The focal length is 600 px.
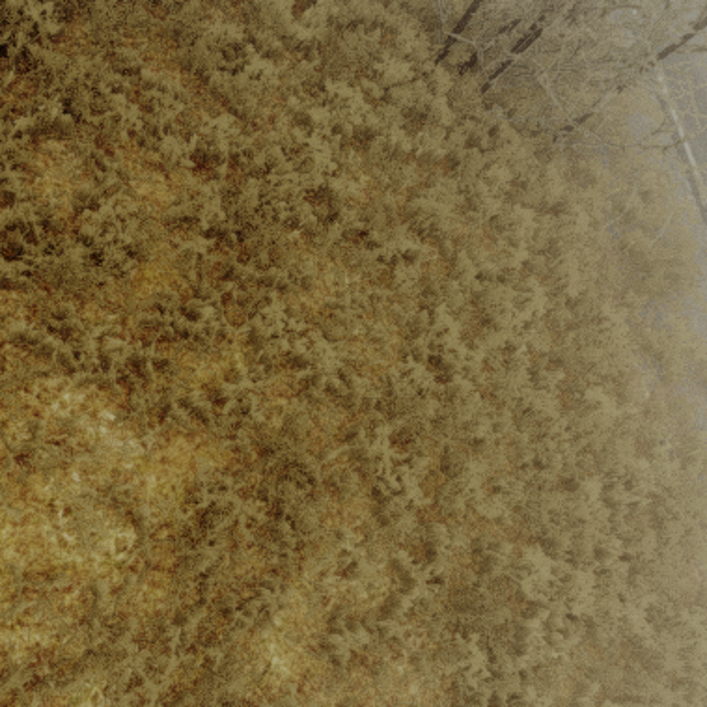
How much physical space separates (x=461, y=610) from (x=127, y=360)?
4.02 meters

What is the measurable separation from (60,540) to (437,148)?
6000 millimetres

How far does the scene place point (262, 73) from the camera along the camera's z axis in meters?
6.81

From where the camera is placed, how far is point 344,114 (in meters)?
6.94

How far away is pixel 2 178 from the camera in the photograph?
16.2 ft

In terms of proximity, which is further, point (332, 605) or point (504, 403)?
point (504, 403)

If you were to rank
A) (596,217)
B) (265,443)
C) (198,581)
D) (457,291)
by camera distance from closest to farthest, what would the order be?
(198,581)
(265,443)
(457,291)
(596,217)

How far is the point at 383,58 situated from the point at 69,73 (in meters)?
4.16

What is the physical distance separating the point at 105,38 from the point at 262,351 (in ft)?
11.8

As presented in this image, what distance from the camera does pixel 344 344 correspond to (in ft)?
20.5

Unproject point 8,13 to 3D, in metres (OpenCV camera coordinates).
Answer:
(-3.18, -3.16, 5.34)

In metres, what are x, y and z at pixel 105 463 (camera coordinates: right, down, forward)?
(-1.98, 0.84, 5.17)

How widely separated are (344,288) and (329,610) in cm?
319

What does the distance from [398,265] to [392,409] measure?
164cm

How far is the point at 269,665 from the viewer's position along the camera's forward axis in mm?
5436

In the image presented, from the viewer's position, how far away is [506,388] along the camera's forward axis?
7.14 m

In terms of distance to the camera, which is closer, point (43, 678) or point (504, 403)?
point (43, 678)

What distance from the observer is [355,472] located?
6.28 m

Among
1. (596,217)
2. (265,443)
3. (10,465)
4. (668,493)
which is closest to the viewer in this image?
(10,465)

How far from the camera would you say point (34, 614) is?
15.2ft

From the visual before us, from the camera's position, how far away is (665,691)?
22.9 ft

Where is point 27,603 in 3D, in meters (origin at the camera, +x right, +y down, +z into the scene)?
(-2.20, 1.65, 4.55)

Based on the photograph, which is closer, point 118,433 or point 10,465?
point 10,465
